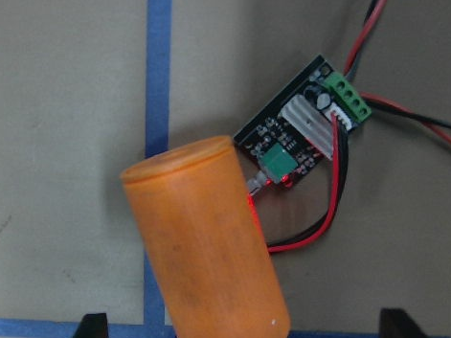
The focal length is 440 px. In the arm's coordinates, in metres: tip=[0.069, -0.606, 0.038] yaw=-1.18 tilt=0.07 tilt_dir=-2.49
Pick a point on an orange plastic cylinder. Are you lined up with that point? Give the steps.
Orange plastic cylinder: pixel (187, 192)
Going straight down, the gripper lands at: (238, 308)
Offset right in the picture ~ -0.019 m
Offset up in the picture ~ 0.046 m
Picture right, in the arm's axes = (cos(yaw), sin(yaw)) = (cos(-1.18), sin(-1.18)) = (0.381, -0.925)
Picture up, in the arm's axes = (-sin(yaw), cos(yaw)) = (0.925, 0.381)
Move = offset right * picture right + offset up * picture up = -0.019 * (0.381, -0.925) + 0.046 * (0.925, 0.381) = (0.035, 0.035) m
Goal = tip + move = (0.069, -0.606) + (0.035, 0.035) = (0.104, -0.571) m
Length of the move = sqrt(0.035**2 + 0.035**2) = 0.049 m
Lined up (within 0.02 m)? 0.049 >= 0.02, so no
